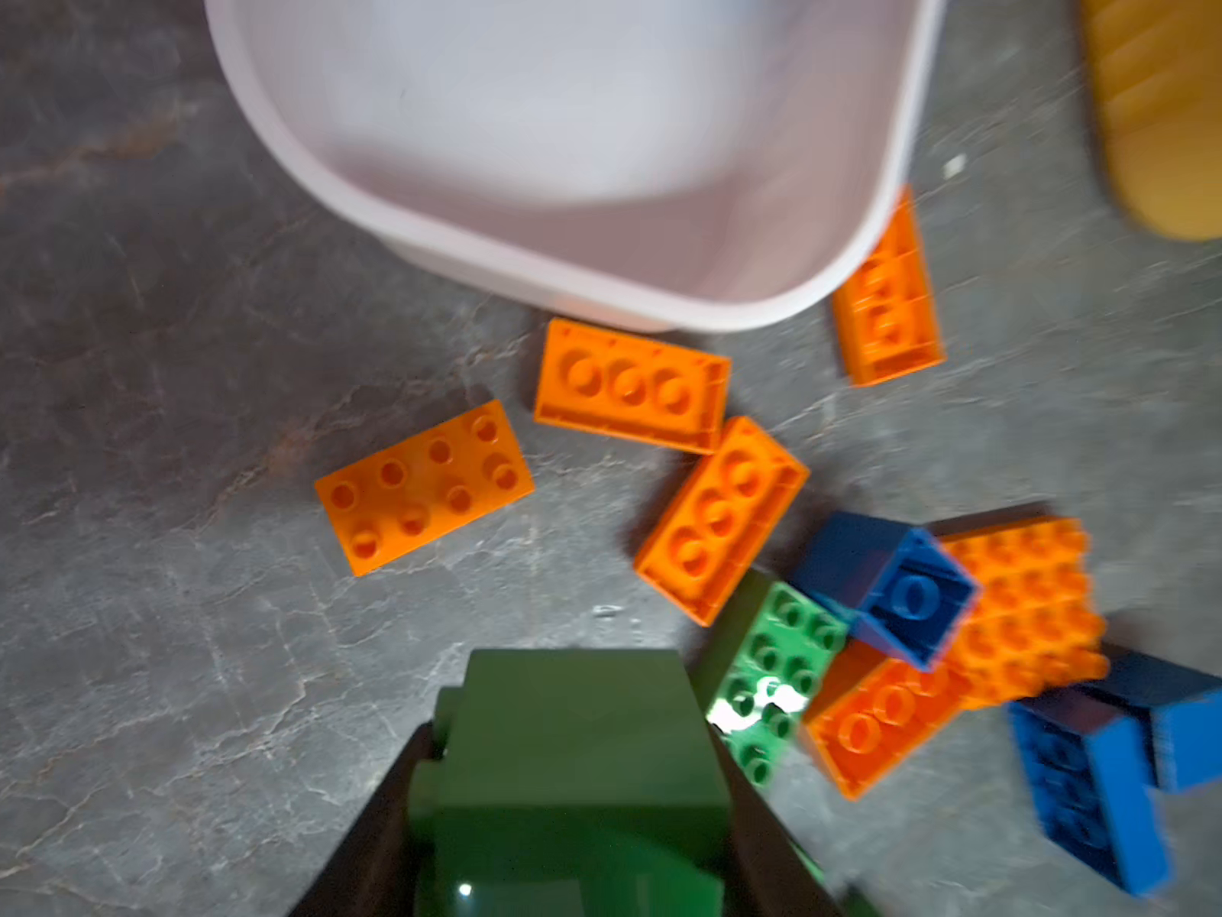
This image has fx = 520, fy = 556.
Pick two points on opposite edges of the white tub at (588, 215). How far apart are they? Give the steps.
Actual size: about 14.7 cm
Edge pixels: (282, 166), (907, 166)
Size in the image = 907 - 282 = 625 px
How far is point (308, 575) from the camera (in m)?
0.173
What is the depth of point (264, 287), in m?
0.168
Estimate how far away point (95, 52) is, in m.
0.159
